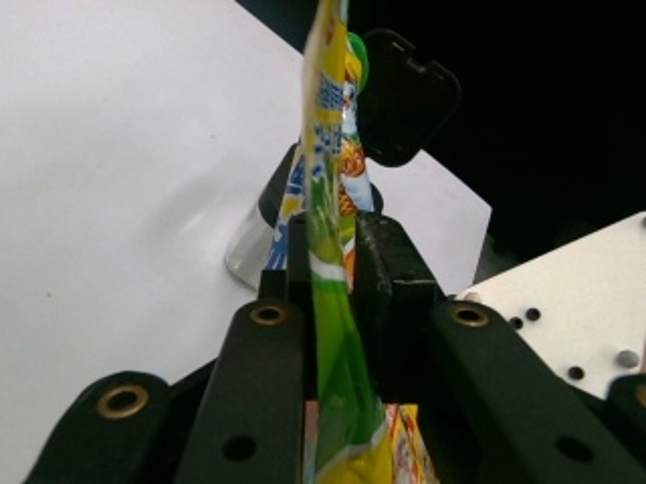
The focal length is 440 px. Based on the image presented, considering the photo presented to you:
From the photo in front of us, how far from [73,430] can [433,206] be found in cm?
45.2

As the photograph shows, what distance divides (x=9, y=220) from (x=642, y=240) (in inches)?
12.21

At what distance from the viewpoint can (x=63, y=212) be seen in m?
0.266

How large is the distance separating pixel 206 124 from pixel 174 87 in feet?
0.149

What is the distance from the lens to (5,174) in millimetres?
259

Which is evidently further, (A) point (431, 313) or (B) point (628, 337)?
(B) point (628, 337)

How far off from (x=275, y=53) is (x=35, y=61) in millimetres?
247

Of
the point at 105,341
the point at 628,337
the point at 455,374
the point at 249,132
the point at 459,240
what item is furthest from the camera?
the point at 459,240

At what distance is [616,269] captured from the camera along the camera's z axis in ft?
0.522

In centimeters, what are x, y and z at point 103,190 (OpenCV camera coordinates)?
(-14.9, -3.5, 28.9)

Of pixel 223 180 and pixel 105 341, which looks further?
pixel 223 180

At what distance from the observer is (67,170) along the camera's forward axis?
28.3 centimetres

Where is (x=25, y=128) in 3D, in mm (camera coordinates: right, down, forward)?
(-202, -77, 283)

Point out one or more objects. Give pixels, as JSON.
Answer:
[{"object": "pouch", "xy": [334, 303]}]

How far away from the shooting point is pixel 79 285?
0.812ft

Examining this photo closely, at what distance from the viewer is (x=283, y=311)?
0.250ft

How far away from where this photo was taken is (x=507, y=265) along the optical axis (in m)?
1.615

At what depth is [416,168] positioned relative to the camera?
1.636ft
